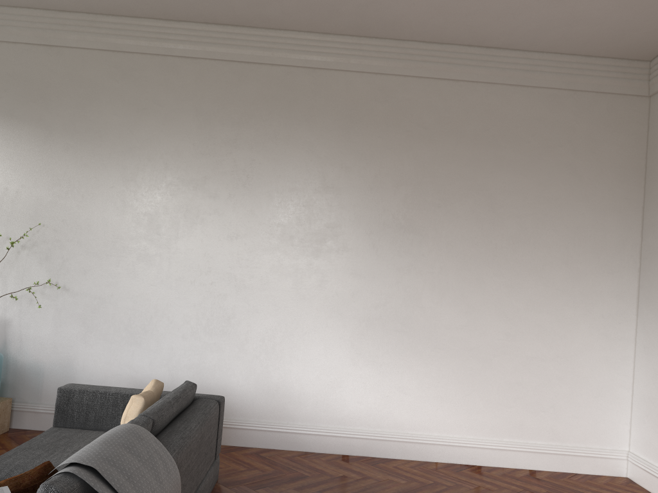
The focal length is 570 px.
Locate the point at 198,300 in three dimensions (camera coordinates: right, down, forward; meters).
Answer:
(-1.24, 0.39, 5.41)

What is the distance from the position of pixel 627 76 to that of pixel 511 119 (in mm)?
1195

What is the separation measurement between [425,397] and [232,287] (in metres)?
2.10

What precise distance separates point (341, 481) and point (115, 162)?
357 cm

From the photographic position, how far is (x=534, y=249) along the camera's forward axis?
17.9ft

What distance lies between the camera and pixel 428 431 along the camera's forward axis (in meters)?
5.38

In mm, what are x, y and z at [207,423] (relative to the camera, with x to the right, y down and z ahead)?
(-814, 1100, 3809)

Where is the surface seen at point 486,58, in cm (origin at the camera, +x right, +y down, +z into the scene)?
(152, -194, 551)

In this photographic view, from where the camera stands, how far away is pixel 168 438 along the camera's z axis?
3182 millimetres

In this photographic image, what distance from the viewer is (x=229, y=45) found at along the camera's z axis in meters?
5.48

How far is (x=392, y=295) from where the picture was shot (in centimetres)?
543

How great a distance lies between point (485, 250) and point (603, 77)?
6.67 feet

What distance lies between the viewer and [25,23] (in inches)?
215

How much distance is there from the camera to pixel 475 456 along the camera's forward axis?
17.6 feet

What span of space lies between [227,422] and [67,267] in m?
2.11

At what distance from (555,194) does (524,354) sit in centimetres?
157

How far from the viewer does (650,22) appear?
479cm

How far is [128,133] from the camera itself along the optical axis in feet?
17.9
